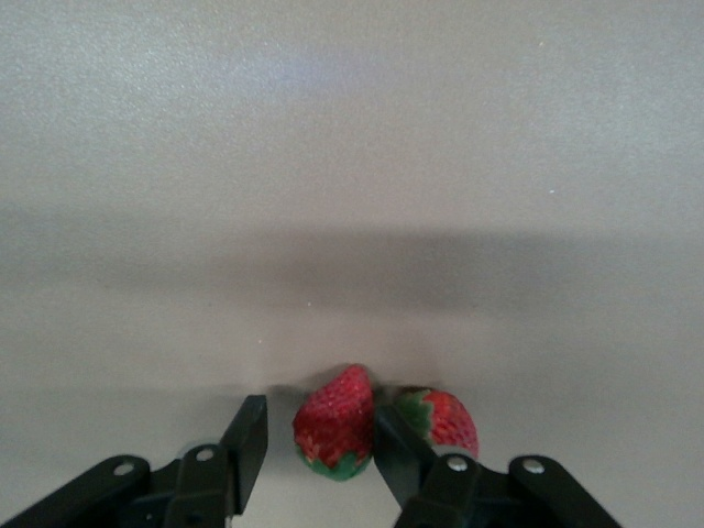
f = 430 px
Operator: depth of point 408,289
A rough figure will do.
Robot: I'd estimate 162 mm.
Operator: distance camera point 452,419
A rough figure will do.
Robot: I'd estimate 151 mm.
Operator: please estimate depth for point 253,460
A rough figure will do.
Robot: Maybe 139 mm.
Operator: Give me the direct distance from point 408,289 to point 614,128. A rough figure will do.
Robot: roughly 96 mm
Operator: Estimate the camera's range to point 614,128. A rough figure will do.
Robot: Its depth is about 155 mm.
Operator: How far is point 647,395 from me, looking through this camera? A rough figure will do.
Robot: Roughly 180 mm from the viewpoint.
